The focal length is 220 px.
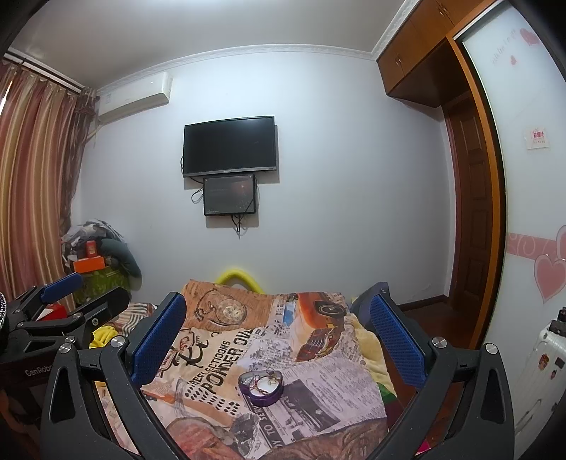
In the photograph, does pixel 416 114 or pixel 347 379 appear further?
pixel 416 114

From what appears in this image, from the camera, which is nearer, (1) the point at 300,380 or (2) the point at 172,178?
(1) the point at 300,380

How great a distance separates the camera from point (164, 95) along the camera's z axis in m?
1.410

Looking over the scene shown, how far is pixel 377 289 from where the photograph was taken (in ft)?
4.858

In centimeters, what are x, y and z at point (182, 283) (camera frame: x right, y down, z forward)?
(-78.0, 40.9, 166.7)

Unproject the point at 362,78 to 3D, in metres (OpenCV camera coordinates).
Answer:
(0.792, -1.423, 1.505)

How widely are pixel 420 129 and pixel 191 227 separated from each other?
222.9cm

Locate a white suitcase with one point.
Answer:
(541, 372)

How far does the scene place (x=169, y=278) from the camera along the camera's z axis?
1.661 meters

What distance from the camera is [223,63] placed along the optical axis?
148.7 centimetres

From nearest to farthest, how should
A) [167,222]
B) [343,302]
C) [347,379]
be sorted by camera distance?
[347,379], [343,302], [167,222]

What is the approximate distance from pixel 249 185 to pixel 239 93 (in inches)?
32.37

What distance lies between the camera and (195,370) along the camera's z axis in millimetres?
429

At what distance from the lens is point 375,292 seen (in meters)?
1.480

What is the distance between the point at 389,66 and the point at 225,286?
214.9 cm

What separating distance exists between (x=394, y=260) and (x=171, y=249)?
6.126 ft

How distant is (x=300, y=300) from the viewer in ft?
3.168

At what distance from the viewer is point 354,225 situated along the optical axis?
1.634 metres
